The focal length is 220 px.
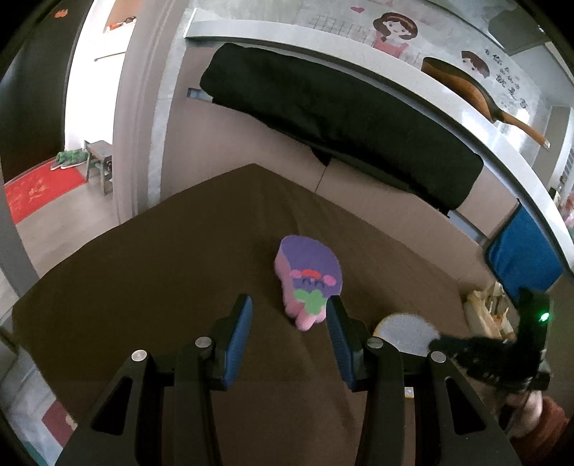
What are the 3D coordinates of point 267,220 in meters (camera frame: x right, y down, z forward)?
(-0.031, -0.032, 0.330)

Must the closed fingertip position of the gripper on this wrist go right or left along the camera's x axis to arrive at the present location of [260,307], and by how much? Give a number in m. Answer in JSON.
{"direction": "left", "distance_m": 0.027}

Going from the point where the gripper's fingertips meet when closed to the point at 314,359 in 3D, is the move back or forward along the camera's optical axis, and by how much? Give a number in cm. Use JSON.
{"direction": "forward", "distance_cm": 5.3}

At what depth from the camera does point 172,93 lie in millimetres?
476

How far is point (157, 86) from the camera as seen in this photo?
0.411m

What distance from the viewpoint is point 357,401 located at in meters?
0.158

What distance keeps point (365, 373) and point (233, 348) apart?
0.167 ft

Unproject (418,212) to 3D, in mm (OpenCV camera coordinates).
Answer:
(288, -66, 422)

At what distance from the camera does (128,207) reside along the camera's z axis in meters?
0.606

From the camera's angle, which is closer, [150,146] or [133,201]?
[150,146]

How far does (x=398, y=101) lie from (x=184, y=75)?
55.9cm

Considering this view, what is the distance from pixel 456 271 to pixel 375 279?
0.320 meters

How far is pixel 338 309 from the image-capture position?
10.3cm

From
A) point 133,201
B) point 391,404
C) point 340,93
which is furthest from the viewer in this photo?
point 133,201

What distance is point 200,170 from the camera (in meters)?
0.579

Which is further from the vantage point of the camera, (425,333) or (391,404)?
(425,333)

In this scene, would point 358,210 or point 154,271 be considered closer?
point 154,271

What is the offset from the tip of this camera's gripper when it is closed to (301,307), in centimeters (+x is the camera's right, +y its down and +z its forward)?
(1.3, 2.4, 6.4)

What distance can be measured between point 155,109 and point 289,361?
2.218 feet

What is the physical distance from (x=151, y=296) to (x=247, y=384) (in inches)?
4.47

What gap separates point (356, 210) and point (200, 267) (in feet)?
1.217

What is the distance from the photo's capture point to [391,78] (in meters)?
0.295

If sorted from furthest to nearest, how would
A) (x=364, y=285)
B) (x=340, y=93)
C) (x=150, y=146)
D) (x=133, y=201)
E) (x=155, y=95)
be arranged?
(x=133, y=201) > (x=150, y=146) > (x=155, y=95) > (x=340, y=93) > (x=364, y=285)

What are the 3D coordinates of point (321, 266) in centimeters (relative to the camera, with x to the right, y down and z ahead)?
(3.7, 2.6, 23.8)

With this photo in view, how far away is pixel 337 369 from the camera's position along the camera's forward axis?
0.595 ft

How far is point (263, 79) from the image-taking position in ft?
1.235

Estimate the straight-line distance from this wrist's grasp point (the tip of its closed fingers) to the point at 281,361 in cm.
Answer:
8.1
